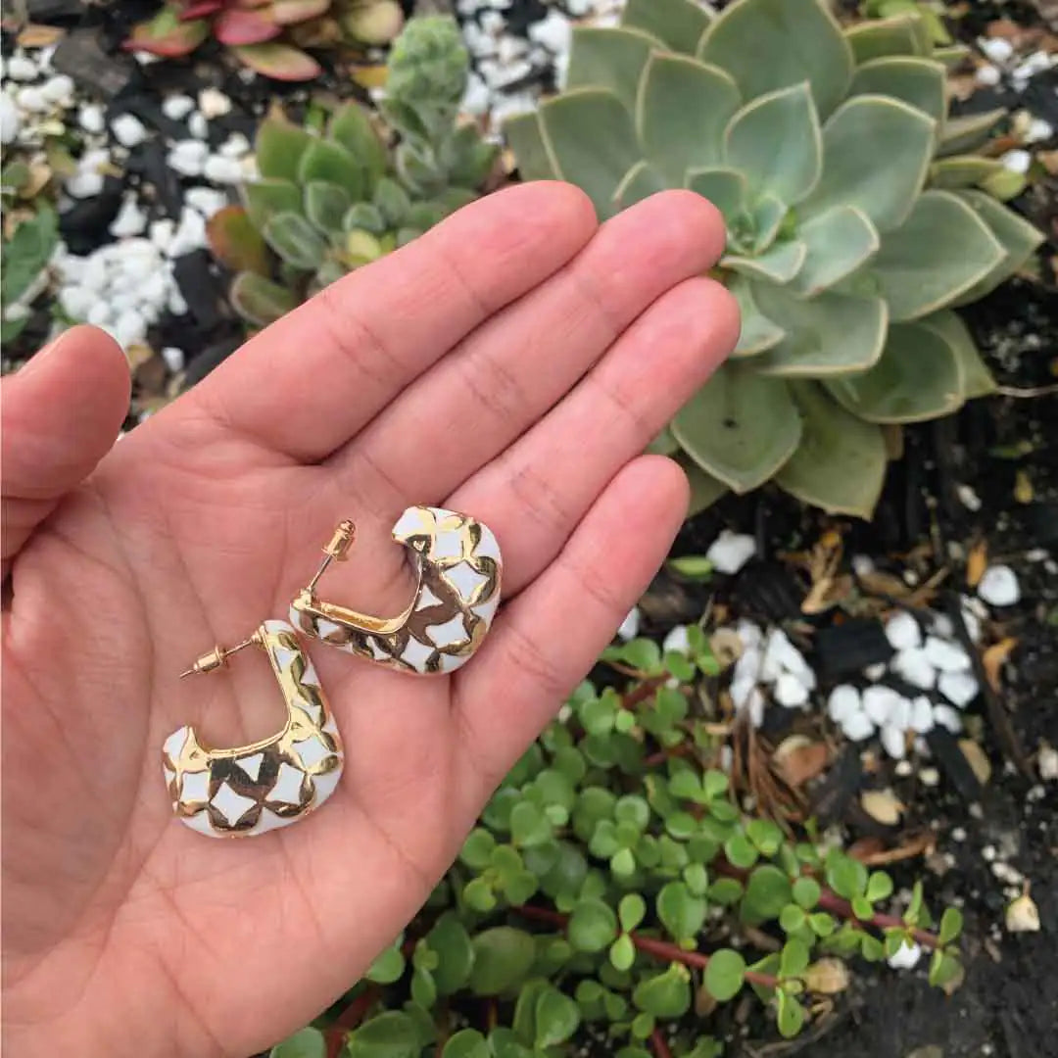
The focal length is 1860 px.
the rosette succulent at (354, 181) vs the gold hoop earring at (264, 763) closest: The gold hoop earring
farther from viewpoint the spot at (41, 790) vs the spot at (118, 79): The spot at (118, 79)
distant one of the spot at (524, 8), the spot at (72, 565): The spot at (524, 8)
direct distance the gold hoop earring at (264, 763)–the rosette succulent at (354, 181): 15.3 cm
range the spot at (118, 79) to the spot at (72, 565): 20.0 cm
